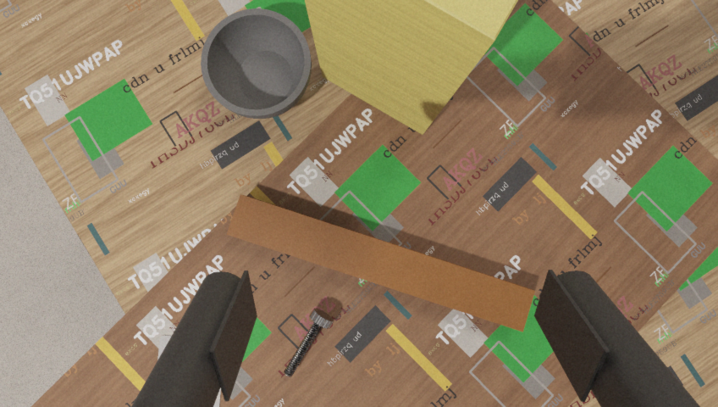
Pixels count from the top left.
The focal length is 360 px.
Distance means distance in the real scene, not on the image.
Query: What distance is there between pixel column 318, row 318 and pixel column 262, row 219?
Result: ~9.0cm
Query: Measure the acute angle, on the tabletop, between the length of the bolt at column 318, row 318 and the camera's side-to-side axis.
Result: ~58 degrees
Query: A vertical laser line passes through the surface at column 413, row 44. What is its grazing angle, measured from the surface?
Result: ~0 degrees
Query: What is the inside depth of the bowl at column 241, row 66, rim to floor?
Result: ~3.0cm
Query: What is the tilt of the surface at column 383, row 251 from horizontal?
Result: ~0 degrees
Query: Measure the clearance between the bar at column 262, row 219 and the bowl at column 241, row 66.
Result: ~6.1cm
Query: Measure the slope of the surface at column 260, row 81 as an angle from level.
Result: ~0 degrees
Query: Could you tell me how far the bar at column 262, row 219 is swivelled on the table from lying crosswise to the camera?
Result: ~18 degrees
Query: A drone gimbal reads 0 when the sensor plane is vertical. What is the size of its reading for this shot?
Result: ~87 degrees
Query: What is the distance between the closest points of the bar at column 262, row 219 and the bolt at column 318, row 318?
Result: ~3.5cm
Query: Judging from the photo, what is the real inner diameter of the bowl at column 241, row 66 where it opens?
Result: ~7.5cm
